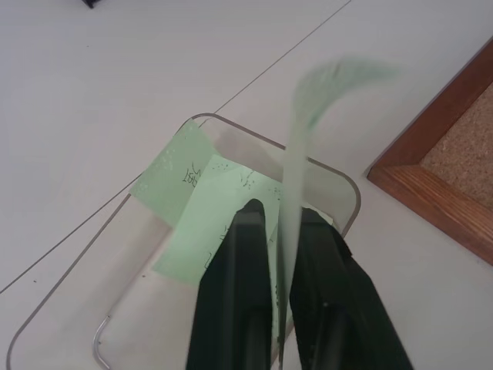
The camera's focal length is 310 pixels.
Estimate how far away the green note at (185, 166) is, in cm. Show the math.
Actual span ≈ 5.1 cm
Endpoints: (151, 209), (208, 139)
Span in pixels = √((208 - 151)² + (209 - 139)²) = 90 px
Distance from the camera = focal length · actual span / span in pixels = 310 · 5.1 / 90 = 17.6 cm
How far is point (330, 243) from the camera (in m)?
0.07
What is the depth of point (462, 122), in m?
0.18
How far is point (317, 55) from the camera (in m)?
0.23
